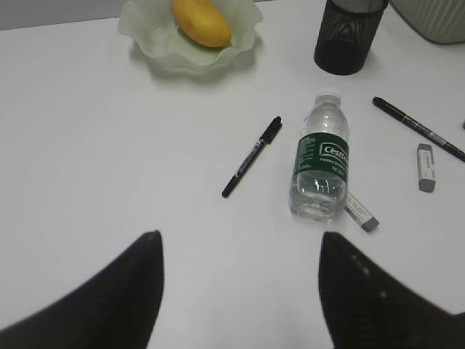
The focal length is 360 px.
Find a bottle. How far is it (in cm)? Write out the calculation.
Position in the image: (318, 185)
Endpoints: (297, 151), (347, 158)
Size in pixels = √((347 − 297)² + (158 − 151)²) = 50 px
Actual size ≈ 5.4 cm
Depth = focal length × actual size / size in pixels = 360 × 5.4 / 50 = 38.9 cm
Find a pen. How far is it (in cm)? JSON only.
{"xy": [270, 132], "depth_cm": 46.5}
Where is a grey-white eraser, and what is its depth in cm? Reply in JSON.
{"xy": [425, 160], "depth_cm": 44.0}
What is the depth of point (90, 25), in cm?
61.6
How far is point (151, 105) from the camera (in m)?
0.503
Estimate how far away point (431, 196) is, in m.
0.420
